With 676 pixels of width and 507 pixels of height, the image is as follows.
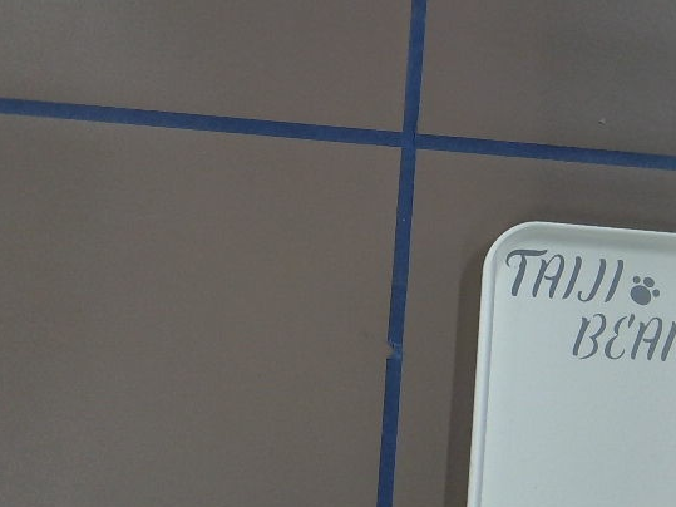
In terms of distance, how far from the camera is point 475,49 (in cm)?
38.1

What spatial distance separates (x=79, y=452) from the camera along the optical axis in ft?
1.199

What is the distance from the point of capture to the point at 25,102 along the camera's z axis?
1.222 feet

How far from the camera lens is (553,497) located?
1.212 feet

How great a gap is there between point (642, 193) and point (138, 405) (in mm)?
353

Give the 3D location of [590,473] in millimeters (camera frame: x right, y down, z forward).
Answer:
(163, 142, 371)

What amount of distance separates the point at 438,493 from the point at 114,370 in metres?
0.218

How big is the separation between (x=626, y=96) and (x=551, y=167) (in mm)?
71

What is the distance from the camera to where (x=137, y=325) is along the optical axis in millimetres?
369

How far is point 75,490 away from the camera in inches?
14.35

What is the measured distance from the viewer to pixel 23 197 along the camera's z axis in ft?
1.215

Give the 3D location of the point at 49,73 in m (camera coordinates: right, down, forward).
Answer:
(-0.182, -0.114, 0.373)

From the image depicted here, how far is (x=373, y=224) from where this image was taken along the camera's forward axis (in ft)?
1.232

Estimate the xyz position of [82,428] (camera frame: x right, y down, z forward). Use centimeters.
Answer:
(-15.8, 10.8, 36.6)

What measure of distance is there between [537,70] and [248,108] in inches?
7.51

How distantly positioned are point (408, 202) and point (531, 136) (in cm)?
9.3

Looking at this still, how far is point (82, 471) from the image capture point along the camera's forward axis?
1.197 ft

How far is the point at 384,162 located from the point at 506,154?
0.080m
